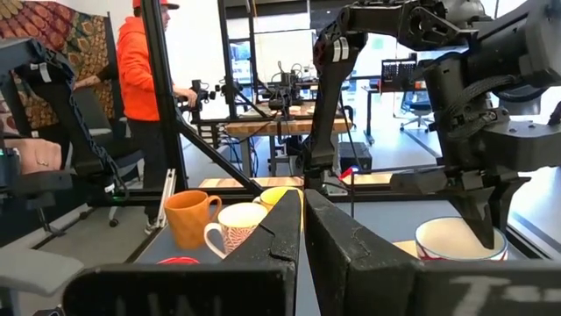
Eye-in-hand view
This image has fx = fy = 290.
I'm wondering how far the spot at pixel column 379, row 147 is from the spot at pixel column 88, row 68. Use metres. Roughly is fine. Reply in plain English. Estimated: 3.9 m.
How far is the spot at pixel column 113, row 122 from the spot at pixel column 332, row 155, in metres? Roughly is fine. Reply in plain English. Straight line: 3.3 m.
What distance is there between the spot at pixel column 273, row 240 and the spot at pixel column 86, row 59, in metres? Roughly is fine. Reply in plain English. The distance is about 4.1 m.
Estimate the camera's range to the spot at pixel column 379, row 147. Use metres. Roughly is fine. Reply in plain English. 4.2 m or so.
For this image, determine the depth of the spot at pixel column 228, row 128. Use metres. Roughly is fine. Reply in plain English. Somewhere near 2.0 m.
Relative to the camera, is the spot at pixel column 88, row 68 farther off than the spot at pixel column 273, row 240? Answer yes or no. yes
